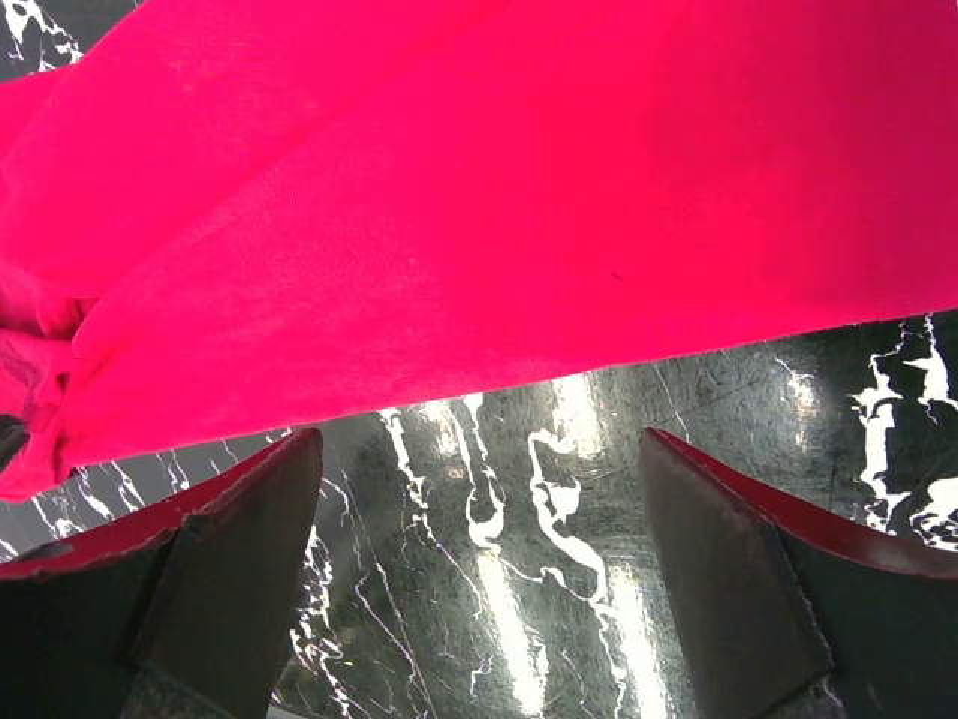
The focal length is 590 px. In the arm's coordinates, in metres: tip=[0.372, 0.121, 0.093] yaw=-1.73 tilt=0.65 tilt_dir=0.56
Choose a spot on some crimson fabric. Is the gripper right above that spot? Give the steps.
Crimson fabric: pixel (285, 213)
Going straight down, the gripper lands at: (573, 346)
Offset right in the picture ≈ -0.128 m
Offset up in the picture ≈ 0.040 m
Picture right, in the arm's axes = (cos(yaw), sin(yaw)) = (cos(-1.73), sin(-1.73)) = (-0.159, -0.987)
Picture up, in the arm's axes = (-sin(yaw), cos(yaw)) = (0.987, -0.159)
Move = offset right × picture right + offset up × picture up = -0.128 × (-0.159, -0.987) + 0.040 × (0.987, -0.159) = (0.060, 0.120) m
Goal = tip + move = (0.372, 0.121) + (0.060, 0.120) = (0.432, 0.241) m
Distance to move = √(0.060² + 0.120²) = 0.134 m
Lined up (within 0.02 m)? 0.134 ≥ 0.02, so no
